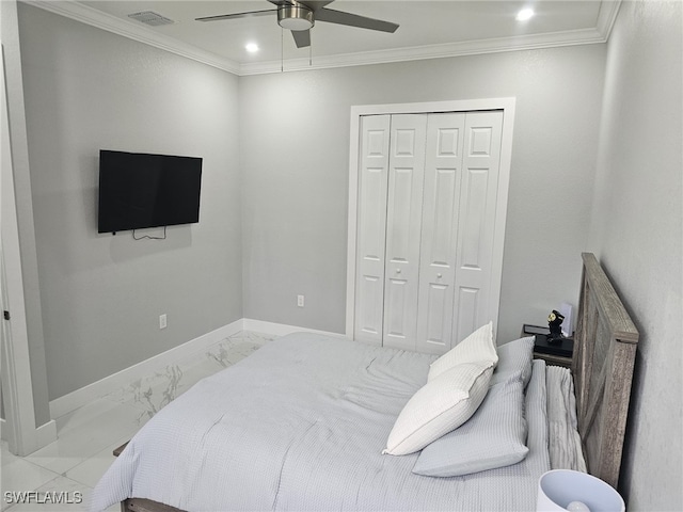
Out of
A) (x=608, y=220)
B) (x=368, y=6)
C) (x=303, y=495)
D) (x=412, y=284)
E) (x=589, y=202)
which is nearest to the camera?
(x=303, y=495)

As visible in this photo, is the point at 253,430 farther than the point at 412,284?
No

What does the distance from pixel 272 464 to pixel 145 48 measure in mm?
3212

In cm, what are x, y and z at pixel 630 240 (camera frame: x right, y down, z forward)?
(103, -6, 167)

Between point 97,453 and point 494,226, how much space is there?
3207 mm

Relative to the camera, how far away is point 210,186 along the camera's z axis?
430 centimetres

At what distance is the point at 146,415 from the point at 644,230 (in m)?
3.13

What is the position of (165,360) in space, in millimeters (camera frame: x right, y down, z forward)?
(-1509, 894, 3996)

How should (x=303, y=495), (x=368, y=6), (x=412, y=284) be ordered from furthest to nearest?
(x=412, y=284), (x=368, y=6), (x=303, y=495)

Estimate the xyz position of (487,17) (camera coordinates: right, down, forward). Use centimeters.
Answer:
(96, -157, 306)

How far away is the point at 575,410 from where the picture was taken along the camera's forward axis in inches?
80.6

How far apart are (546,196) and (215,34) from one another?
2.82 meters

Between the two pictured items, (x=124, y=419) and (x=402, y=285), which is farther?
(x=402, y=285)

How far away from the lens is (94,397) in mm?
3371

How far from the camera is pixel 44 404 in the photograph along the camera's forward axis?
2816mm

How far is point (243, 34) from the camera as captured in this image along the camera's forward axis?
137 inches

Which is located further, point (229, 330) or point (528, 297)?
point (229, 330)

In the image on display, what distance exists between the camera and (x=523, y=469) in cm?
158

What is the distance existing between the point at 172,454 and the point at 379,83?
3.28 metres

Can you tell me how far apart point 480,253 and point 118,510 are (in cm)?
302

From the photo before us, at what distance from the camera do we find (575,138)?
11.4 ft

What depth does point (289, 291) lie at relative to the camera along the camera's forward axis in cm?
469

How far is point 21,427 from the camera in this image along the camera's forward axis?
8.77 feet
